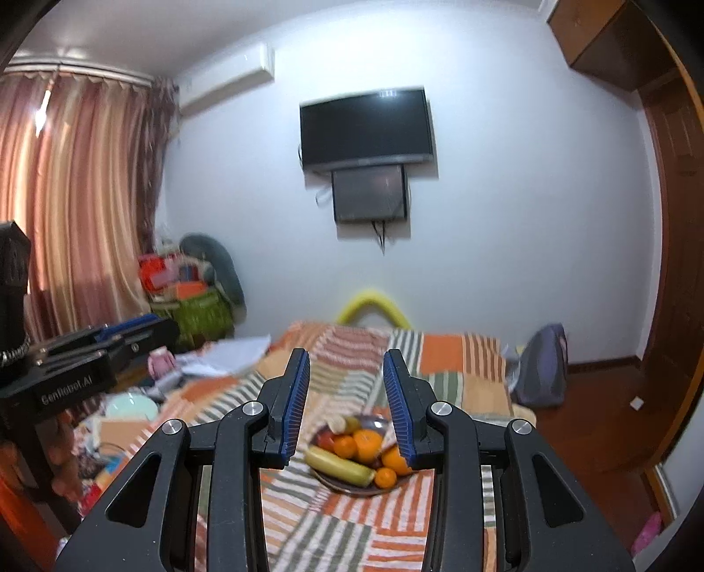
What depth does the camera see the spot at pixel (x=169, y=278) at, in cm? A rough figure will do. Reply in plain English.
In this image, the depth of the spot at pixel (x=169, y=278) is roughly 150 cm.
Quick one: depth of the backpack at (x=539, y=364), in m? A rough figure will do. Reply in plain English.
Relative to the camera, the backpack at (x=539, y=364) sits at a depth of 1.13 m.
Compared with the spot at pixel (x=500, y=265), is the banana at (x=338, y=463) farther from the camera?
No.
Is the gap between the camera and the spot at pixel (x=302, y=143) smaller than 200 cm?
Yes.
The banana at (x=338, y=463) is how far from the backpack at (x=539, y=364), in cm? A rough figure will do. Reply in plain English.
Taking depth into account, the backpack at (x=539, y=364) and the banana at (x=338, y=463) are 131 cm apart.
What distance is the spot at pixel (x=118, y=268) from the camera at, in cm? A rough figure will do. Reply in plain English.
From the lens, the spot at pixel (x=118, y=268) is about 137 cm away.
